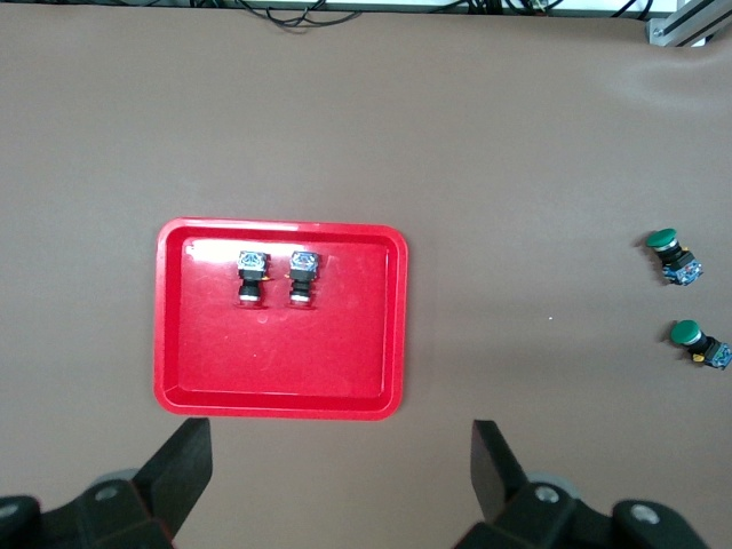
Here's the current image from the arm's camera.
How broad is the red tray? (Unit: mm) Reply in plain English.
Side to side, the width of the red tray is about 330 mm.
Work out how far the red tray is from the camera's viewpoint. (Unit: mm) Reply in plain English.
The depth of the red tray is 619 mm.
